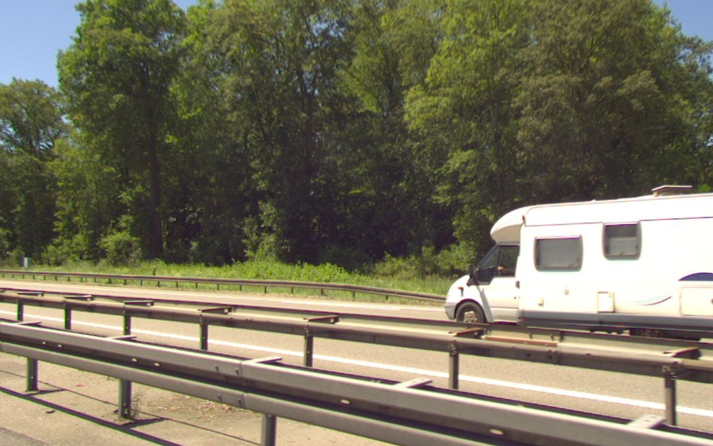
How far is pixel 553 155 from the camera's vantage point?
38981 mm

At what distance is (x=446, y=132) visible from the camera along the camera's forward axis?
4702cm

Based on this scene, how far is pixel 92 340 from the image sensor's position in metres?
12.0

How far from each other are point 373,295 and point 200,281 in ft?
35.6

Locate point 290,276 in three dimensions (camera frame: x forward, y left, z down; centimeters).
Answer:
(4095, 394, 313)

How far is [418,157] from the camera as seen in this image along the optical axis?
173 ft

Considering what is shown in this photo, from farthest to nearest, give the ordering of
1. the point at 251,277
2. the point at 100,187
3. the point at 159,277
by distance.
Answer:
the point at 100,187
the point at 159,277
the point at 251,277

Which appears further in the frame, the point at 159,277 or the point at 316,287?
the point at 159,277

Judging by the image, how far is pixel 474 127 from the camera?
41770 mm

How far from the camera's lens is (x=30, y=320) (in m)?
16.1

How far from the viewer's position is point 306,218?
54662mm

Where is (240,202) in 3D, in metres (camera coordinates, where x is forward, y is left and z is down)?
(62.97, 10.58, -1.83)

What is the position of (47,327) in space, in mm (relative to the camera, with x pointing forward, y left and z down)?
(14442, 6411, 2108)

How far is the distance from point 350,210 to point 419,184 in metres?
14.4

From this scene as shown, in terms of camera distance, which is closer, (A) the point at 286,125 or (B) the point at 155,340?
(B) the point at 155,340

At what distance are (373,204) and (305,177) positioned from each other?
6.72 metres

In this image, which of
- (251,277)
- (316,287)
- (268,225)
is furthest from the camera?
(268,225)

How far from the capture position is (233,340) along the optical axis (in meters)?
12.3

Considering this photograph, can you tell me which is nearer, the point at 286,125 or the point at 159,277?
the point at 159,277

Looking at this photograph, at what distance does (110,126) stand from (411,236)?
33624 millimetres

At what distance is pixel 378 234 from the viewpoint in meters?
53.7

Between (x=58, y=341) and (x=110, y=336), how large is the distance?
87 centimetres

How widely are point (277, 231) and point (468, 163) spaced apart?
1677 centimetres
